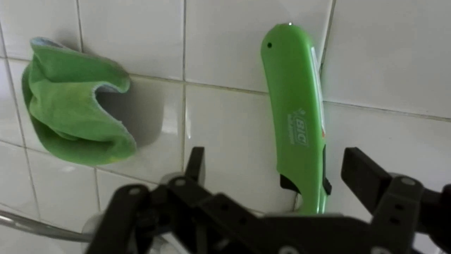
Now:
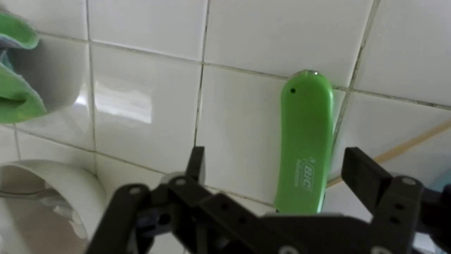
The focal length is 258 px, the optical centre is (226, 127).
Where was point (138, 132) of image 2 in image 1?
[233, 170]
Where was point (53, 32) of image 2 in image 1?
[143, 73]
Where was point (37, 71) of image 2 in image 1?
[124, 111]
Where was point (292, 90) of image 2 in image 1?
moved
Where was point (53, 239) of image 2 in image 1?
out of view
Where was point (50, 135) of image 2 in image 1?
[134, 173]
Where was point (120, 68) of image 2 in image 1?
[217, 106]
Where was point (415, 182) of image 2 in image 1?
on the gripper
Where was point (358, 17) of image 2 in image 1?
out of view
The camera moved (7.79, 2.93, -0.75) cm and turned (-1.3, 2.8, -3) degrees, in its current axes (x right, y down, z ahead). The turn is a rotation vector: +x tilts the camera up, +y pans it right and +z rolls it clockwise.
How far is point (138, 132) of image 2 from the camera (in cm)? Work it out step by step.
In image 1: (233, 170)
Lens distortion: small
With the camera's turn undone = (233, 170) rotated by (1.3, -2.8, 3) degrees = (218, 164)
Shift in x = 218 - 138 = 80 px
Pixels from centre = 218 - 226 = -8 px
Depth = (focal length · move right - pixels from centre · move ahead) / shift = (258 · 7.79 - (-8) · (-0.75)) / 80 = (2009.82 - 6) / 80 = 2003.82 / 80 = 25.0 cm
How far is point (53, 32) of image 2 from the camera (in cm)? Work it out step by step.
In image 1: (143, 73)
Lens distortion: small
With the camera's turn undone = (143, 73) rotated by (1.3, -2.8, 3) degrees = (132, 61)
Shift in x = 132 - 53 = 79 px
Pixels from centre = 132 - 226 = -94 px
Depth = (focal length · move right - pixels from centre · move ahead) / shift = (258 · 7.79 - (-94) · (-0.75)) / 79 = (2009.82 - 70.5) / 79 = 1939.32 / 79 = 24.5 cm
